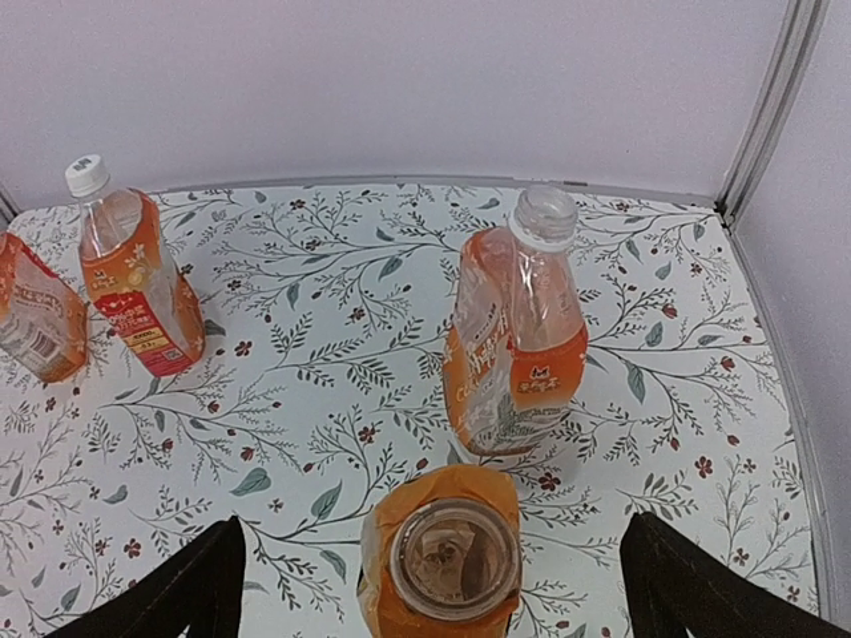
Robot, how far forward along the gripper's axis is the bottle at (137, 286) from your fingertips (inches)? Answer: Approximately 7.7 in
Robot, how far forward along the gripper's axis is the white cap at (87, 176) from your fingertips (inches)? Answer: Approximately 7.5 in
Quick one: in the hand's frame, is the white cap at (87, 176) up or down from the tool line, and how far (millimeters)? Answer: Up by 73 mm
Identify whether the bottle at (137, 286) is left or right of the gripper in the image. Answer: Left
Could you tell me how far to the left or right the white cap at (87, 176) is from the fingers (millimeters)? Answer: Left by 229 mm
